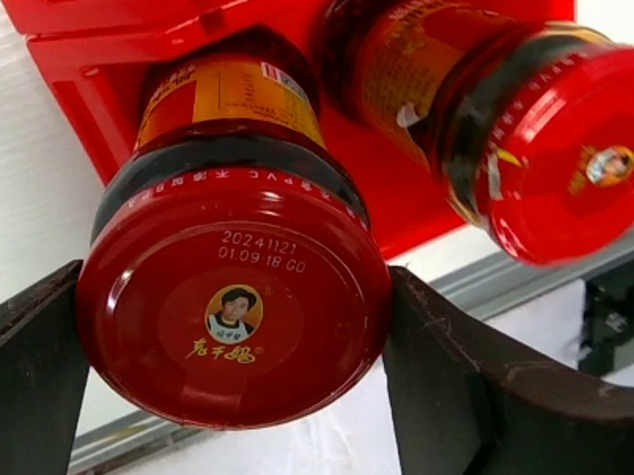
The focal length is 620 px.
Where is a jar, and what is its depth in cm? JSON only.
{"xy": [549, 125], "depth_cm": 15.4}
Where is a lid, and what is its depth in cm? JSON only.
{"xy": [235, 288], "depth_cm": 12.1}
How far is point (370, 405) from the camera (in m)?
0.40
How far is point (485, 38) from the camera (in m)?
0.18
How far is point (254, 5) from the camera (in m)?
0.18
